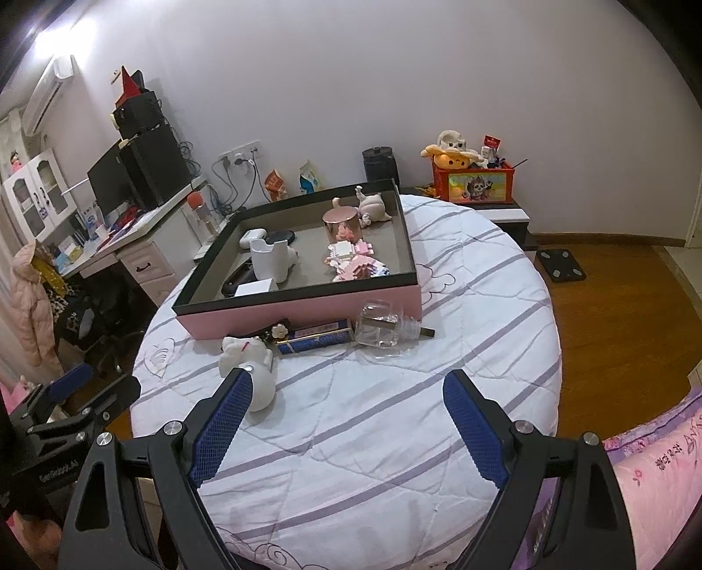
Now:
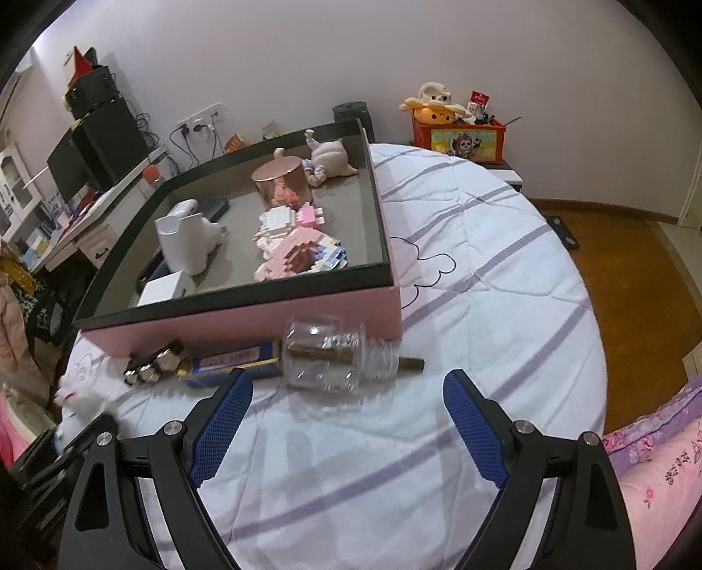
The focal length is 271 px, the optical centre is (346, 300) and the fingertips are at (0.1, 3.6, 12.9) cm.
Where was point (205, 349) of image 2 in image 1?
[299, 324]
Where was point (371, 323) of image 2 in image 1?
[406, 307]
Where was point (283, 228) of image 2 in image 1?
[348, 255]
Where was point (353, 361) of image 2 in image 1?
[395, 329]
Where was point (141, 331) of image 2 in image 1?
[245, 313]
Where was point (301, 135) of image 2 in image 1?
[351, 189]
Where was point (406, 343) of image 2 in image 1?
[424, 322]
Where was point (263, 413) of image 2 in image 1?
[338, 362]
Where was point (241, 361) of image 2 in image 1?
[326, 330]
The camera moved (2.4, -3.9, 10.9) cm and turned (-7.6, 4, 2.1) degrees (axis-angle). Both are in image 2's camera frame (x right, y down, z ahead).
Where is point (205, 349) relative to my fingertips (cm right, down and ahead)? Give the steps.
Same point in image 1: (299, 324)
Lens distortion: too large to triangulate
Depth by eye ≈ 16.0 cm
Right of the camera ≈ -9.3 cm
Down from the camera ≈ 3.2 cm
From the fingertips = (right, down, depth) - fingertips = (-9.3, 3.2, 16.0) - (0.1, 3.6, 12.9) = (-9.4, -0.4, 3.1) cm
Between the fingers? no
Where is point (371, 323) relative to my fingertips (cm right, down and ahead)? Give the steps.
Same point in image 1: (406, 307)
Lens distortion: small
Corrected for the turn = (406, 307) rotated by (7.6, -4, -2.1) degrees = (386, 269)
Disparity in y = 269 - 323 = -54 px
Pixels from centre = 269 - 300 = -31 px
Depth = (focal length · move down - pixels from centre · move ahead) / disparity = (271 · (-3.9) - (-31) · 10.9) / (-54) = (-1056.9 - (-337.9)) / (-54) = -719 / (-54) = 13.3 cm
Right of the camera = (x - centre x) · depth / focal length = (371 - 346) · 13.3 / 271 = 1.2 cm
Down from the camera = (y - centre y) · depth / focal length = (323 - 300) · 13.3 / 271 = 1.1 cm
From the fingertips = (right, down, depth) - fingertips = (1.2, 1.1, 13.3) - (0.1, 3.6, 12.9) = (1.1, -2.5, 0.4) cm
Between the fingers? no
